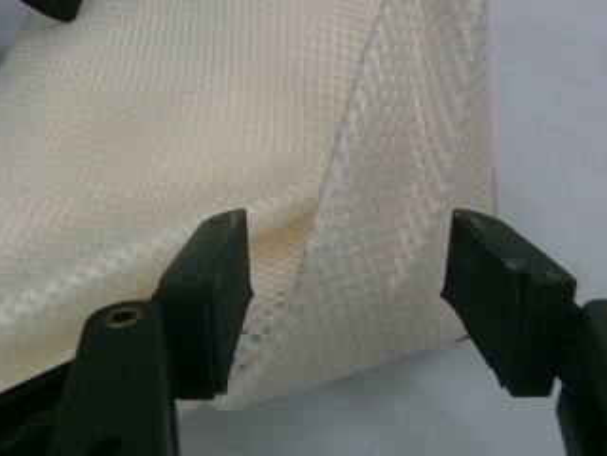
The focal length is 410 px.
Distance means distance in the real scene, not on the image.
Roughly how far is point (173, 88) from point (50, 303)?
0.353ft

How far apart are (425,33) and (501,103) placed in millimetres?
143

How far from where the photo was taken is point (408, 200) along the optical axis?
108 millimetres

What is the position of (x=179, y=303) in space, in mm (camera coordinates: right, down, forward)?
(-21, 13, 70)

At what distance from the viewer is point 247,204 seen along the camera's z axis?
162 millimetres

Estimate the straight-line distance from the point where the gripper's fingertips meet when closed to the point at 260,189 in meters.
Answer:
0.07

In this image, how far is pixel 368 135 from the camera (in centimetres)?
9.6

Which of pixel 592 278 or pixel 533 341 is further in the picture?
pixel 592 278

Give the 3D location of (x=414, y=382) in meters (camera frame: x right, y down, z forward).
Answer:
(0.045, 0.062, 0.164)

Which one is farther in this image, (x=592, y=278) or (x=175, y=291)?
(x=592, y=278)

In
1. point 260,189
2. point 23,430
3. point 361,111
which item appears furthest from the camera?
point 260,189

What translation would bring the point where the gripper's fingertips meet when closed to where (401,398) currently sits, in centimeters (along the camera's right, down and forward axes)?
(2.4, 6.1, 5.1)

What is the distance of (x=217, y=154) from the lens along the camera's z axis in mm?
170

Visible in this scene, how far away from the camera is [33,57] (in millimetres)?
206

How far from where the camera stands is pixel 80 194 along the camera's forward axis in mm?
170

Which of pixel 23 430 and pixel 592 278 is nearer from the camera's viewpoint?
pixel 23 430

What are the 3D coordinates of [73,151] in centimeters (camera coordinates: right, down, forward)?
(-9.8, -3.3, 18.0)

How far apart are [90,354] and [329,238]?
0.171 feet

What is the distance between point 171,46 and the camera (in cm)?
19.5

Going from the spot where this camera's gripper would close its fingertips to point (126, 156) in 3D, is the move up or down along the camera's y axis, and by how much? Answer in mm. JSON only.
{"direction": "up", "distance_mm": 36}

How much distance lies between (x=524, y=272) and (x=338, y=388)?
0.379ft

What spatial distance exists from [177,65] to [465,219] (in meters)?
0.15

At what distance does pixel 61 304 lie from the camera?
12.1cm

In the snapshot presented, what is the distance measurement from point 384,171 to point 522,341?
0.159 ft

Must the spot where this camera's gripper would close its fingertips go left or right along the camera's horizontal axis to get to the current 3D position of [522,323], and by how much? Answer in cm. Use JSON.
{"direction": "right", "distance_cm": 2.3}

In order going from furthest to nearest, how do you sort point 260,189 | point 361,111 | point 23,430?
point 260,189 > point 361,111 > point 23,430

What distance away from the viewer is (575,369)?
6.5 cm
